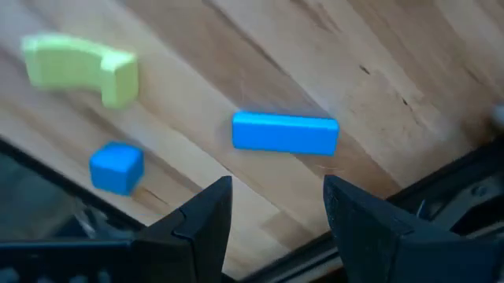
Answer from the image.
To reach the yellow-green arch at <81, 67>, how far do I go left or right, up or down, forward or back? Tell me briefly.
About 0.132m to the left, 0.043m up and 0.085m forward.

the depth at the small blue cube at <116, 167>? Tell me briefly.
Roughly 0.204m from the viewpoint.

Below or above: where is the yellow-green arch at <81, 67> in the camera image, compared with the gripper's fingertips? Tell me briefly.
The yellow-green arch at <81, 67> appears above the gripper's fingertips in the camera image.

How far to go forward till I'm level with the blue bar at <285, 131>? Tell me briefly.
I'd say 0.080m.

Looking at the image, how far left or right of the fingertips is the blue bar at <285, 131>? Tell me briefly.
0.010m to the right, more or less.

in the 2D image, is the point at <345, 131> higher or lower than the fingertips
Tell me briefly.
The point at <345, 131> is higher in the 2D image.

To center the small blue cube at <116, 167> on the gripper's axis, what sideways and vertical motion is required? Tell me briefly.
Move 0.124m to the left and 0.035m down.

